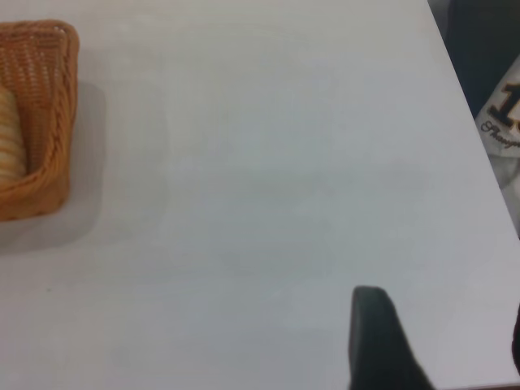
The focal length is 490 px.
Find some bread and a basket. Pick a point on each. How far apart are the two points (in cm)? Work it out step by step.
Bread: pixel (13, 158), depth ≈ 44.5 cm
Basket: pixel (38, 50), depth ≈ 48.9 cm
Offset across the image ≈ 10.9 cm
Depth offset = 48.9 - 44.5 = 4.4 cm
Total distance = √(offset across the image² + depth offset²) = √(10.9² + 4.4²) = 11.8 cm
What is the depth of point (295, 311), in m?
0.437
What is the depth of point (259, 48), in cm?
60.2
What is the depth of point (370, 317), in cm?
10.6
